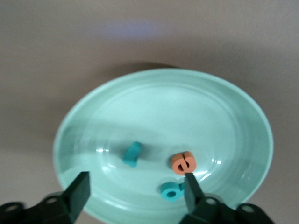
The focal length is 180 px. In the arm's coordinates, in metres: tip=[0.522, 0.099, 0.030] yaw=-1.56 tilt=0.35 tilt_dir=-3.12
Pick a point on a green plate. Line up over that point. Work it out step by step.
Green plate: at (233, 121)
Where the gripper would land: (139, 159)
Offset right in the picture ≈ 0.088 m
Offset up in the picture ≈ 0.045 m
Picture right, in the arm's axes = (cos(yaw), sin(yaw)) = (cos(-1.56), sin(-1.56)) = (0.011, -1.000)
Picture up, in the arm's axes = (-sin(yaw), cos(yaw)) = (1.000, 0.011)
Move = offset right · picture right + offset up · picture up = 0.088 · (0.011, -1.000) + 0.045 · (1.000, 0.011) = (0.046, -0.088) m
Target = tip + move = (0.522, 0.099) + (0.046, -0.088) = (0.568, 0.011) m
Length of the move = √(0.046² + (-0.088)²) = 0.099 m
Already lined up (within 0.02 m)? 0.099 ≥ 0.02, so no
